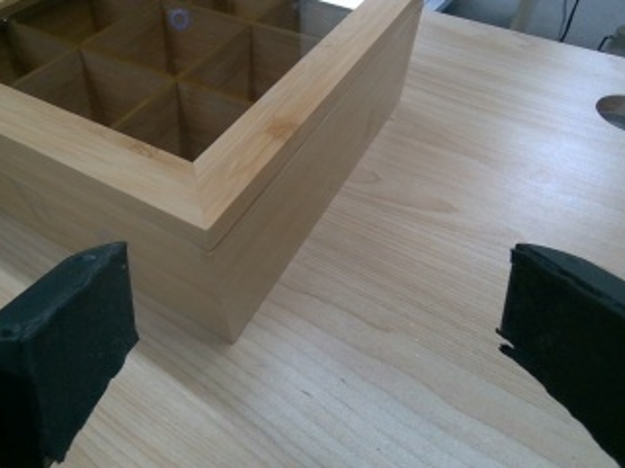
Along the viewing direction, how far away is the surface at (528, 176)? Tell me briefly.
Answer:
From the lens, the surface at (528, 176) is about 28.3cm away.
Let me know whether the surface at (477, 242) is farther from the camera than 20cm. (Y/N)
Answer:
Y
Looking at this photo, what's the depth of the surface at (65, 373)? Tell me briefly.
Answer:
The camera is separated from the surface at (65, 373) by 6.4cm.
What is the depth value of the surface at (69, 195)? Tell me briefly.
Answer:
The surface at (69, 195) sits 17.3cm from the camera.
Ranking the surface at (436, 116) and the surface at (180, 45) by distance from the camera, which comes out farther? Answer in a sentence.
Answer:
Of the surface at (436, 116) and the surface at (180, 45), the one with the larger depth is the surface at (436, 116).
